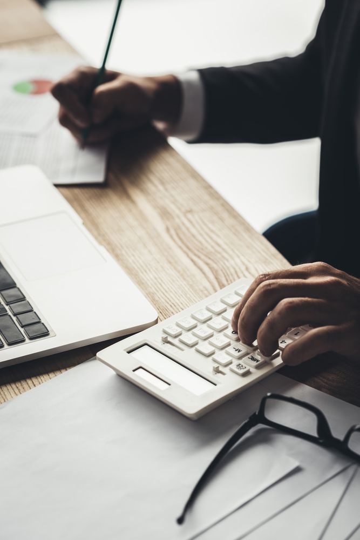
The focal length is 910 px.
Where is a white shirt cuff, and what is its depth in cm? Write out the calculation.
Position in the image: (190, 107)
Edge pixels: (188, 141), (194, 70)
Size in pixels = √((194 - 188)² + (141 - 70)²) = 71 px
Actual size ≈ 9.8 cm
Distance from the camera = focal length · actual size / size in pixels = 910 · 9.8 / 71 = 125.6 cm
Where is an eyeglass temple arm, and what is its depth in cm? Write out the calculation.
Position in the image: (216, 462)
Edge pixels: (176, 521), (255, 412)
Size in pixels = √((255 - 176)² + (521 - 412)²) = 135 px
Actual size ≈ 11.0 cm
Distance from the camera = focal length · actual size / size in pixels = 910 · 11.0 / 135 = 74.1 cm
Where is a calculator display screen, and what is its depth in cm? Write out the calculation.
Position in the image: (172, 370)
Edge pixels: (133, 350), (211, 389)
Size in pixels = √((211 - 133)² + (389 - 350)²) = 87 px
Actual size ≈ 7.7 cm
Distance from the camera = focal length · actual size / size in pixels = 910 · 7.7 / 87 = 80.5 cm
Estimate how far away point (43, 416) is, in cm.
79.1
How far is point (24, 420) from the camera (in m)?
0.79
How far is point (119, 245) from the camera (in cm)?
99.0
